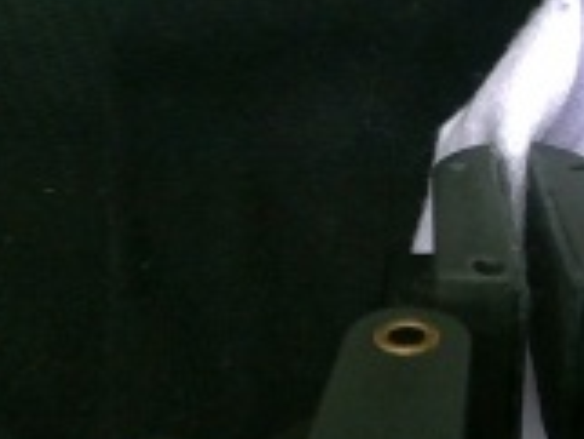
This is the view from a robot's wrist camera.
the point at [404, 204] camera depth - 9.7 centimetres
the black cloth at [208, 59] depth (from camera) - 11.0 centimetres
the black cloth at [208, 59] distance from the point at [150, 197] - 2.1 centimetres
